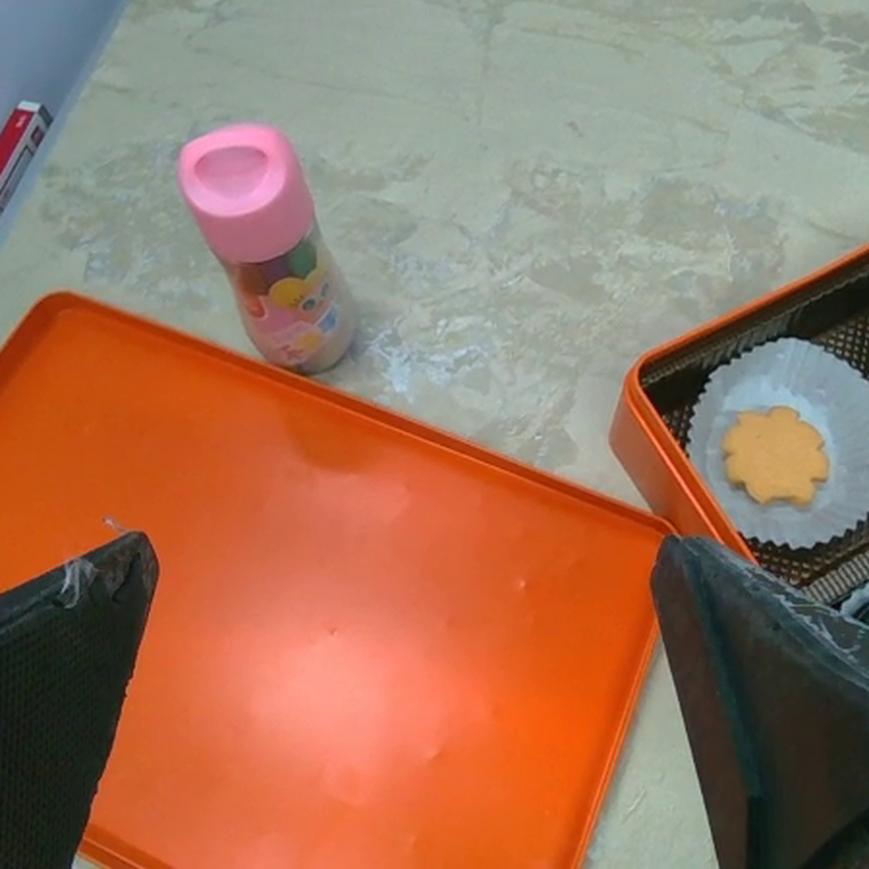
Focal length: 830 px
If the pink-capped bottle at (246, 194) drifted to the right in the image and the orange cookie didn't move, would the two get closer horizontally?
yes
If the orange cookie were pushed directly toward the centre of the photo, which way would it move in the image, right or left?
left
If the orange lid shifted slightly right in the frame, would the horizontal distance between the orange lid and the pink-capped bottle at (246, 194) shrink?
no
